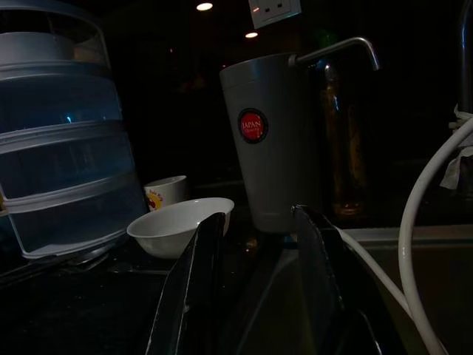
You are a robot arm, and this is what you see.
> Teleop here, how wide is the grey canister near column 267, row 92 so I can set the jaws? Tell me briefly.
About 112 millimetres.
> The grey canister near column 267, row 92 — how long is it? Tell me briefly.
Approximately 208 millimetres.
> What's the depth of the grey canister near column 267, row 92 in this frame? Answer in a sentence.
That's 395 millimetres.
